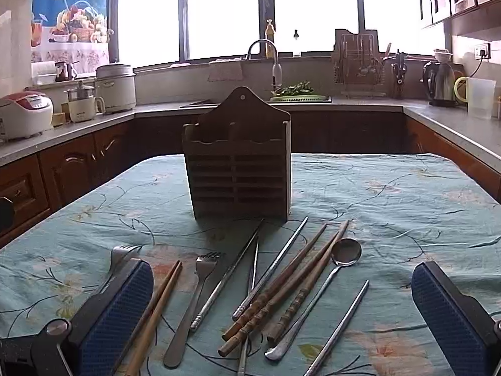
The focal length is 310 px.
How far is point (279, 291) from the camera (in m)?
0.279
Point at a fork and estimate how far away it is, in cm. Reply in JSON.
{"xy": [206, 263], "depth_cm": 33.3}
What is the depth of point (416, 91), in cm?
173.6
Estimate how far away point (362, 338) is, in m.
0.222
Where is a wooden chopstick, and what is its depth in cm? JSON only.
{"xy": [139, 354], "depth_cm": 20.3}
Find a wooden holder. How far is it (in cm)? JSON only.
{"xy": [237, 150], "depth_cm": 41.3}
